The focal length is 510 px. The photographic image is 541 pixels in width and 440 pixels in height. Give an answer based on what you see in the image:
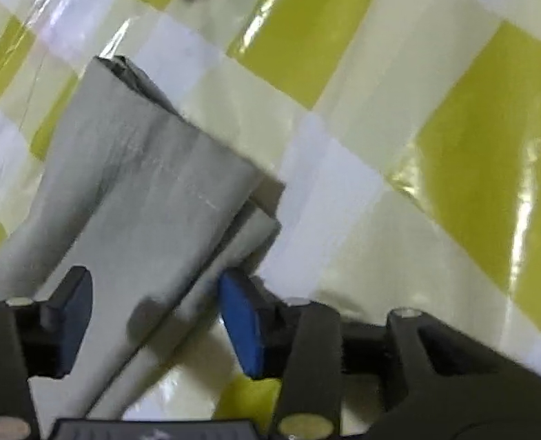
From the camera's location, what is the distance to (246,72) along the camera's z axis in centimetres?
18.9

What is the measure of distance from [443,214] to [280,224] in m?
0.052

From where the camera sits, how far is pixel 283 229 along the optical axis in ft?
0.493

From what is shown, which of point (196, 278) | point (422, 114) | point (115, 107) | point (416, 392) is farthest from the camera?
point (115, 107)

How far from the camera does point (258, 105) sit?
0.594 ft

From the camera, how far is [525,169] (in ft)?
0.347

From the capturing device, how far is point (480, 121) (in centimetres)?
11.4

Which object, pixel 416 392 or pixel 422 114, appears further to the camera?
pixel 422 114

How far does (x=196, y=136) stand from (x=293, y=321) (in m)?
0.088

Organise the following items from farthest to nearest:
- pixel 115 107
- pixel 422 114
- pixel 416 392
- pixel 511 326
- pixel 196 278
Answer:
pixel 115 107, pixel 196 278, pixel 422 114, pixel 511 326, pixel 416 392

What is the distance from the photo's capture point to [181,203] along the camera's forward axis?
16.3cm

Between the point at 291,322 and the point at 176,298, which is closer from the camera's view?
the point at 291,322

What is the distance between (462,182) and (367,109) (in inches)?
1.35

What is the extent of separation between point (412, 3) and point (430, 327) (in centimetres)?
8.9

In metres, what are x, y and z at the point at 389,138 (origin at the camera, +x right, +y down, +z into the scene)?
(0.031, -0.019, 0.126)

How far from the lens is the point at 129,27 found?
0.247m

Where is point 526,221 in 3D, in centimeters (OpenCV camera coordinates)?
(5.8, 0.2, 10.4)

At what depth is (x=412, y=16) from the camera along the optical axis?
0.132 meters

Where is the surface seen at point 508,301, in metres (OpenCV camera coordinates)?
(0.053, 0.019, 0.104)

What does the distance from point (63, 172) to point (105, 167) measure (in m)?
0.028

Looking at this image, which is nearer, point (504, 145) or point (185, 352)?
point (504, 145)

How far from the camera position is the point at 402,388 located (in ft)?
0.243

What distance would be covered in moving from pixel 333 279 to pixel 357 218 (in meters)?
0.016
